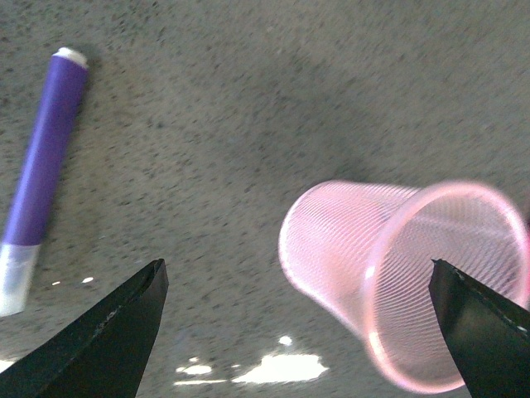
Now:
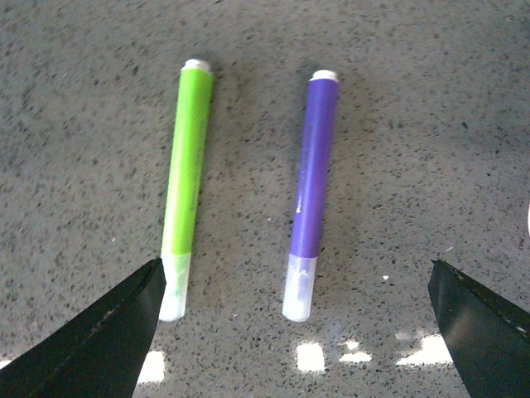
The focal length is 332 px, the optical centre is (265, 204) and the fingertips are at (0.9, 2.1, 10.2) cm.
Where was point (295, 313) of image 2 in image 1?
out of view
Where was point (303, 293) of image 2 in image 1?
[11, 284]
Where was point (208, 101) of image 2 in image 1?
out of view
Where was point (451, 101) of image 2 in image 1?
[217, 113]
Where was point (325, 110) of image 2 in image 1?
[60, 90]
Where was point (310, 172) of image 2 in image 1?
[33, 152]
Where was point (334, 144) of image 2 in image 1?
[81, 131]
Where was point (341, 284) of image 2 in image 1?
[72, 281]
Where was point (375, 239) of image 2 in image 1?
[118, 237]
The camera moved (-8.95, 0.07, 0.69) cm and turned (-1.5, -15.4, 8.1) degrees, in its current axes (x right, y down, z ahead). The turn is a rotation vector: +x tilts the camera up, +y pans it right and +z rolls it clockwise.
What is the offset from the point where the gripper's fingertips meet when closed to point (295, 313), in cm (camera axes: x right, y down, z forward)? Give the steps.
In image 1: out of view, so can't triangulate
Depth by eye ≈ 17.5 cm
Right of the camera = (x − centre x) × depth ÷ focal length = (295 − 265) × 17.5 ÷ 332 = 1.6 cm
Down from the camera = (y − centre y) × depth ÷ focal length = (313 − 204) × 17.5 ÷ 332 = 5.7 cm
From the fingertips = (right, down, depth) − fingertips = (1.6, 5.7, 17.5) − (0.9, 2.1, 10.2) = (0.7, 3.6, 7.3) cm
Between the fingers? no
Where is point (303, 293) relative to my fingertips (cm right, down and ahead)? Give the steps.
In image 1: (11, 284)
Lens distortion: small
Corrected for the turn = (11, 284) rotated by (1.5, 15.4, -8.1) degrees = (142, 289)
Disparity in x = 142 − 303 = -161 px
Pixels from centre = 142 − 265 = -123 px
Depth = (focal length × move right − pixels from centre × move ahead) ÷ disparity = (332 × (-8.95) − (-123) × 0.69) ÷ (-161) = (-2971.4 − (-84.87)) ÷ (-161) = -2886.53 ÷ (-161) = 17.9 cm
Right of the camera = (x − centre x) × depth ÷ focal length = (303 − 265) × 17.9 ÷ 332 = 2.0 cm
Down from the camera = (y − centre y) × depth ÷ focal length = (293 − 204) × 17.9 ÷ 332 = 4.8 cm
From the fingertips = (right, down, depth) − fingertips = (2.0, 4.8, 17.9) − (0.9, 2.1, 10.2) = (1.1, 2.7, 7.7) cm
Between the fingers? no
